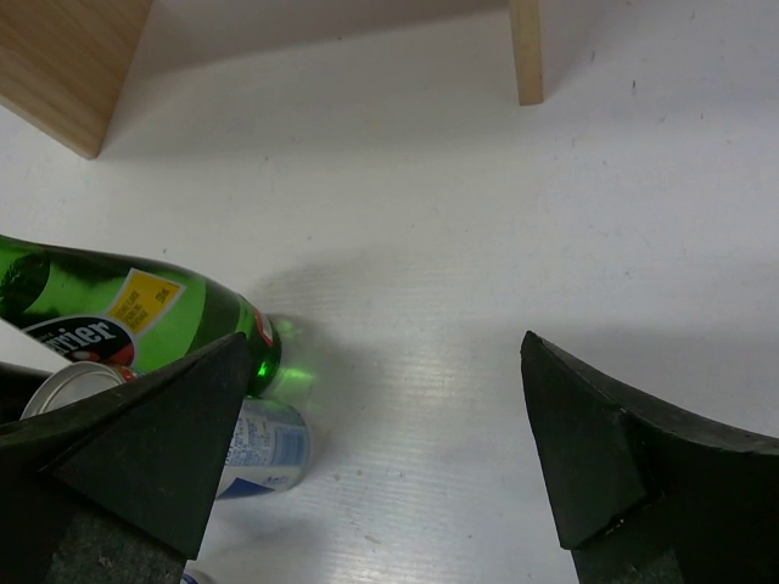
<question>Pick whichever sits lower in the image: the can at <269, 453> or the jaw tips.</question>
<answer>the can at <269, 453></answer>
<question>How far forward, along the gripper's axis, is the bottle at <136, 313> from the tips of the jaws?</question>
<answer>3.9 centimetres</answer>
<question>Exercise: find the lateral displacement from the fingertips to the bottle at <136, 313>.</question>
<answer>left: 10.6 centimetres</answer>
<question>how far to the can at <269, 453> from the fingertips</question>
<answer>12.0 centimetres</answer>
